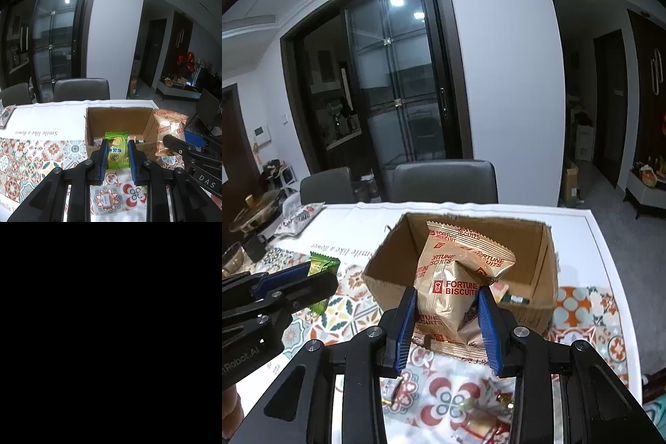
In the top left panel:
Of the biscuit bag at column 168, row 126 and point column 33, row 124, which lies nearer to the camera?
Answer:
biscuit bag at column 168, row 126
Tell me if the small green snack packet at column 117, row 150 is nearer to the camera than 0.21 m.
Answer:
yes
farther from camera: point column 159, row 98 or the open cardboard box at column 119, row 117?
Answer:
point column 159, row 98
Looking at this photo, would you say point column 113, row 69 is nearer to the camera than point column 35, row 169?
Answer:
no
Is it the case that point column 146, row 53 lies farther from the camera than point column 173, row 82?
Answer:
yes
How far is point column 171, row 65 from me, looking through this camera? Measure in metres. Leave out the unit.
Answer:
2.059
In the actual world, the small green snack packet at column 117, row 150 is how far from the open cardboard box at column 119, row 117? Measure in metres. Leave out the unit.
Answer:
0.252
